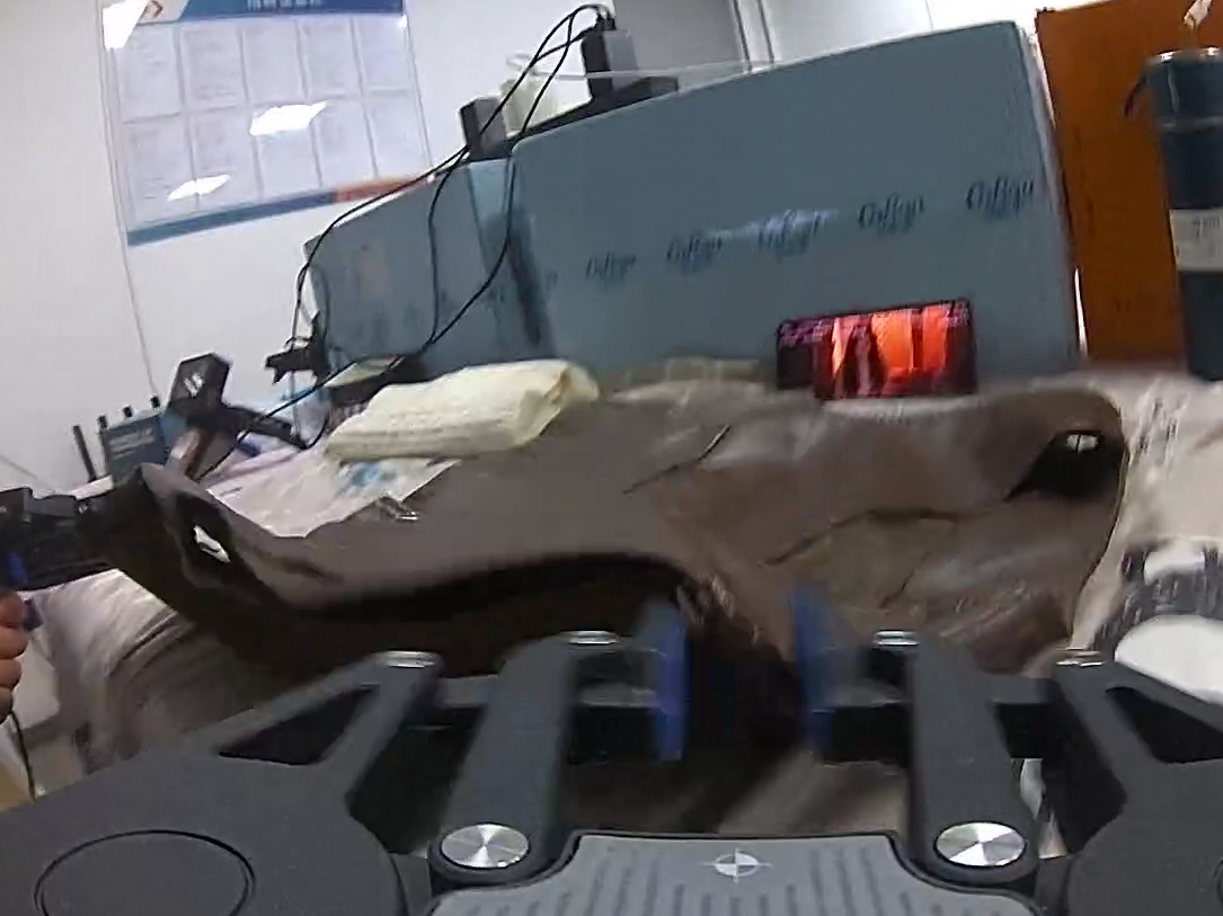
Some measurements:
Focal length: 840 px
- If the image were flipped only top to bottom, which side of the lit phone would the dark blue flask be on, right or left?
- Right.
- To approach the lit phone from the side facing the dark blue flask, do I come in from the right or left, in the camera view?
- Right.
